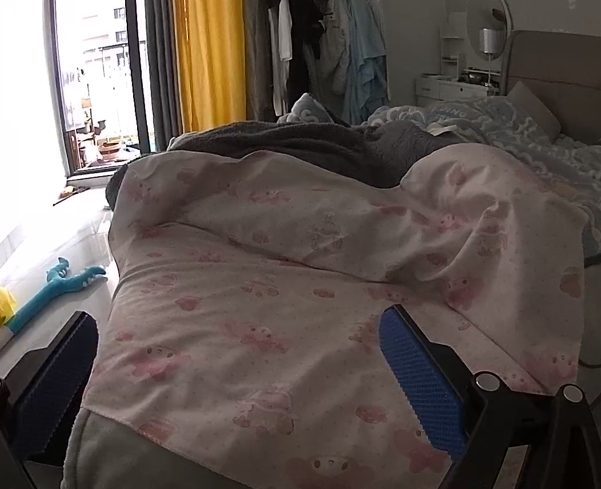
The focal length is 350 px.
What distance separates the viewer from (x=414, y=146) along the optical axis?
0.48 metres

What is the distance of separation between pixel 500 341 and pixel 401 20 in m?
2.62

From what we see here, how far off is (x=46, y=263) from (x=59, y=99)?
4.549ft

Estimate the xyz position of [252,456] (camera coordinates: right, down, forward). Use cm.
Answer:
(-2.9, 16.6, 23.8)

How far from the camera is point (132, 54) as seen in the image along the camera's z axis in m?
1.96

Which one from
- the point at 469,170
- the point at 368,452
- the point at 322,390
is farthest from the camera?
the point at 469,170

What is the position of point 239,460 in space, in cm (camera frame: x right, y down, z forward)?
(-3.9, 16.9, 23.3)

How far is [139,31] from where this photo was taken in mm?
1907

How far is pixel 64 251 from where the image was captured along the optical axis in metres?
1.34

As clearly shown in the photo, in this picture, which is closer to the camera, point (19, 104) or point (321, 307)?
point (321, 307)

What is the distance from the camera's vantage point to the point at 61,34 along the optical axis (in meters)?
1.72

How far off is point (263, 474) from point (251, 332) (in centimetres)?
16.3

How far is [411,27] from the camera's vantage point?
2.22 metres

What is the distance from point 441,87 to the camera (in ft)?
7.20

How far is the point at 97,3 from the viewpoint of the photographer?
6.261ft

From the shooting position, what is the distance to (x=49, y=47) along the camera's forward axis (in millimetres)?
1666

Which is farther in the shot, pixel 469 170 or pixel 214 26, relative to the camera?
pixel 214 26

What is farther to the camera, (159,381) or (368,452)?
(159,381)

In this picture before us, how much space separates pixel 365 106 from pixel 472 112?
0.94 meters

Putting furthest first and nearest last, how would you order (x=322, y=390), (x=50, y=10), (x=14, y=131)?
(x=50, y=10), (x=14, y=131), (x=322, y=390)

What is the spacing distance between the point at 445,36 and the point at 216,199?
2636 millimetres

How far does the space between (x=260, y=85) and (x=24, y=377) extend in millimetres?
2132

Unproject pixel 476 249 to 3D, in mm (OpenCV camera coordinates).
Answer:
(199, 9, 362)
